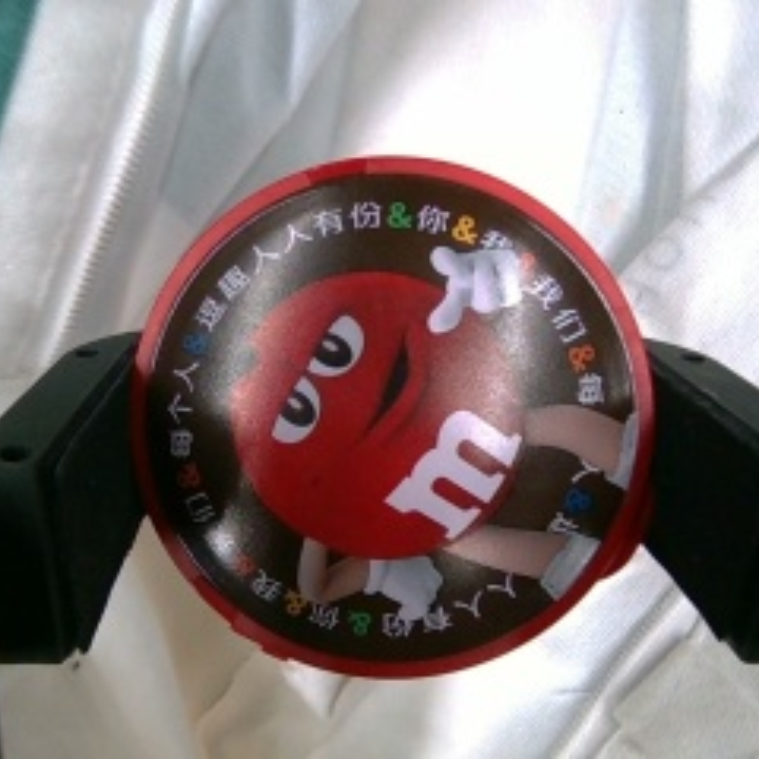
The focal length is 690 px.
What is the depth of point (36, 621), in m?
0.063
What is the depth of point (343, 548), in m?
0.078
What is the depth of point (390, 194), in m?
0.077
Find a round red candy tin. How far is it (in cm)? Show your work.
Position in the image: (390, 387)
Edge pixels: (392, 159), (392, 675)
Apparent size = 675 - 159 = 516 px
Actual size ~ 5.9 cm
Distance = focal length * actual size / apparent size = 690 * 5.9 / 516 = 7.9 cm
